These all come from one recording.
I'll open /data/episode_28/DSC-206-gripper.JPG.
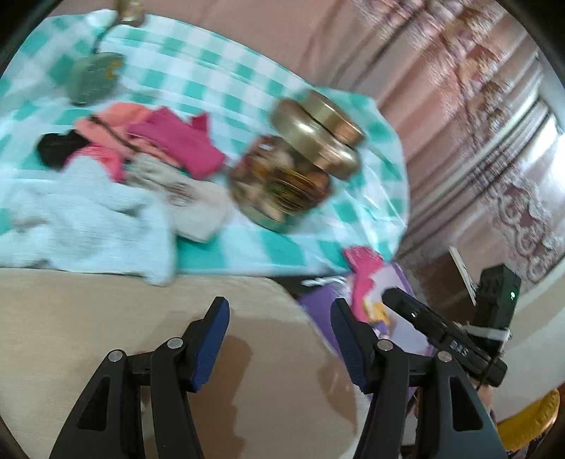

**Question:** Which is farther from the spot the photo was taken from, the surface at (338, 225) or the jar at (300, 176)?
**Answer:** The surface at (338, 225).

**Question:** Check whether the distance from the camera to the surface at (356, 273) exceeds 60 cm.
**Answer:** No.

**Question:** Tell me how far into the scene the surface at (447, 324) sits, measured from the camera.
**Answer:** 12.6 cm.

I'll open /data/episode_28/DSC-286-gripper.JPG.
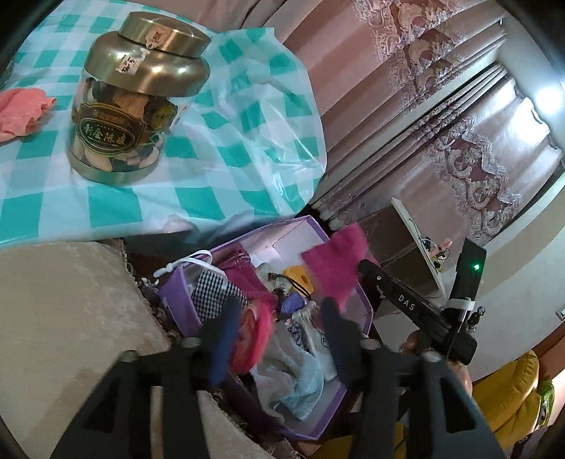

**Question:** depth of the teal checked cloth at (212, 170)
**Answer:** 30.9 cm.

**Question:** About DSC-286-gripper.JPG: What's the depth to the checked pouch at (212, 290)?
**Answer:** 21.5 cm.

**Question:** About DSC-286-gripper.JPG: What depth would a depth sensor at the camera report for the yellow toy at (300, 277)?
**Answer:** 43.6 cm.

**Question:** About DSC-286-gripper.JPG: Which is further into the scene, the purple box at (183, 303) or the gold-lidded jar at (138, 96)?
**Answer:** The purple box.

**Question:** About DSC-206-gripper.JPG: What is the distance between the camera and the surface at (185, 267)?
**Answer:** 18.8 cm.

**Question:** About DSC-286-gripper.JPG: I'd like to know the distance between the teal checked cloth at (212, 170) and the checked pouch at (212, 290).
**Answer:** 18.9 cm.

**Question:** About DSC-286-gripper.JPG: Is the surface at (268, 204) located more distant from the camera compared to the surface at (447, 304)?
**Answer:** Yes.

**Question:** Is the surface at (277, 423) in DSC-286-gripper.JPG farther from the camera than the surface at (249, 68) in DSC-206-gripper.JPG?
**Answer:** No.

